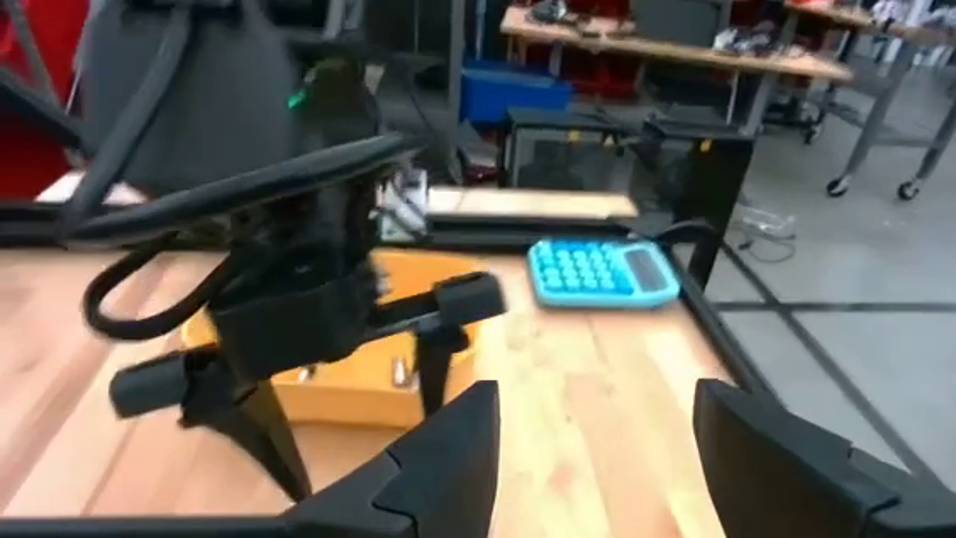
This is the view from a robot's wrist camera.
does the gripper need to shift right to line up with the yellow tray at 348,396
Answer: No
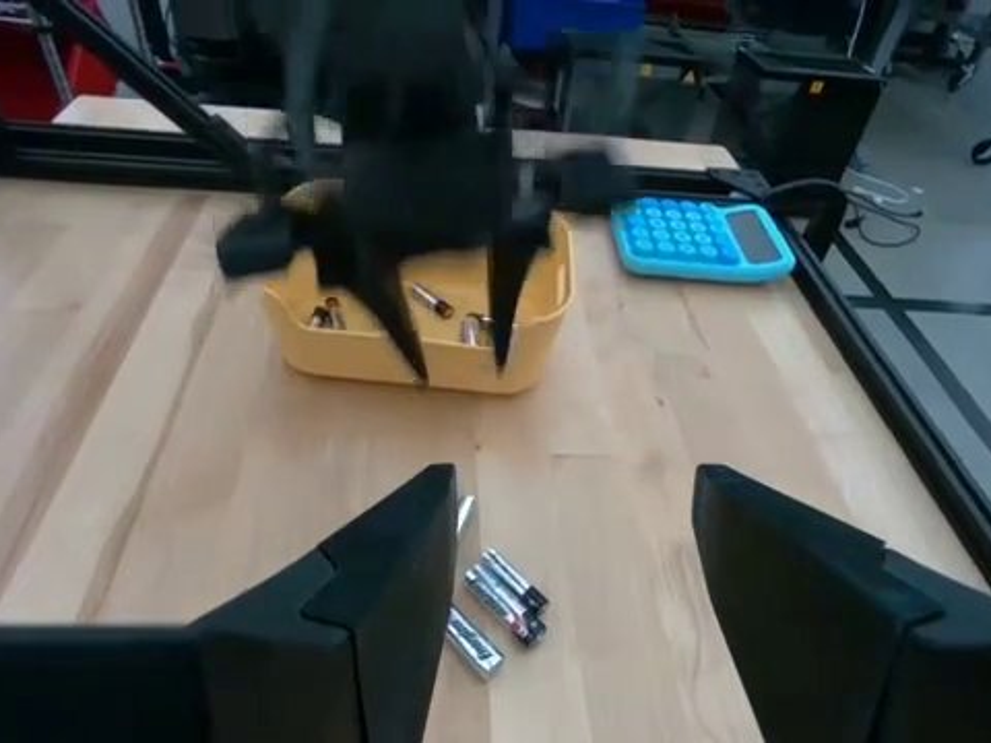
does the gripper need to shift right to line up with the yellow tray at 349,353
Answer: No
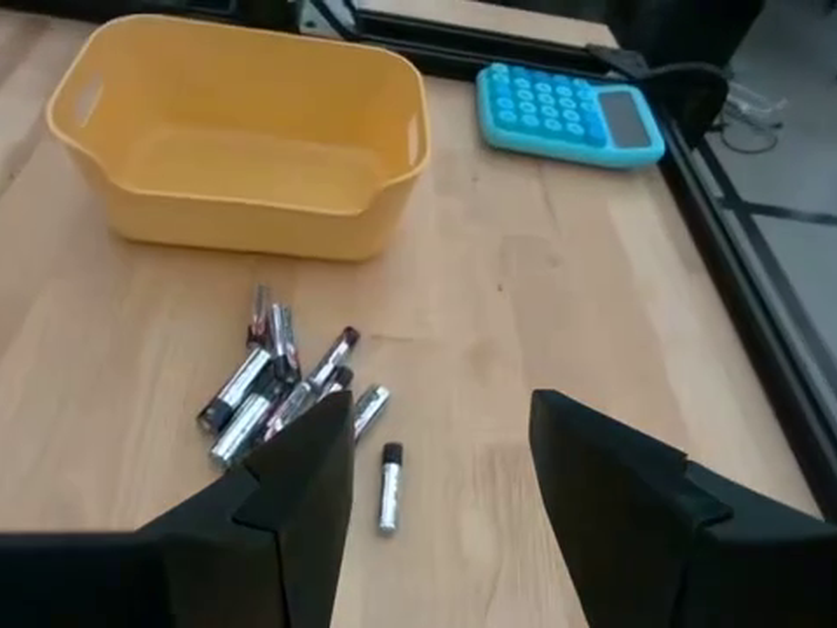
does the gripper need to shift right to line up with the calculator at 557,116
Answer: Yes
